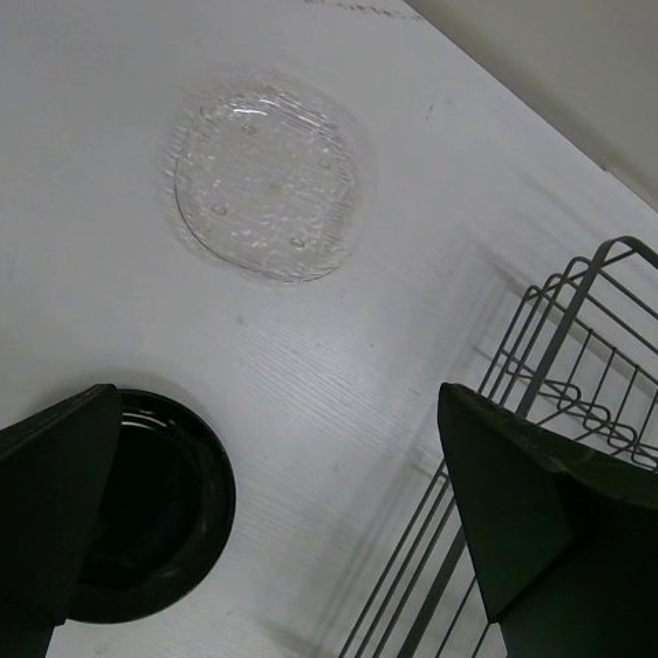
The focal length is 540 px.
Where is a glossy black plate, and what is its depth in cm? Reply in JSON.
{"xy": [155, 501], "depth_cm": 36.1}
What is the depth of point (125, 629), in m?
0.359
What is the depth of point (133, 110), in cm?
37.3
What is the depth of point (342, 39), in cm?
42.0
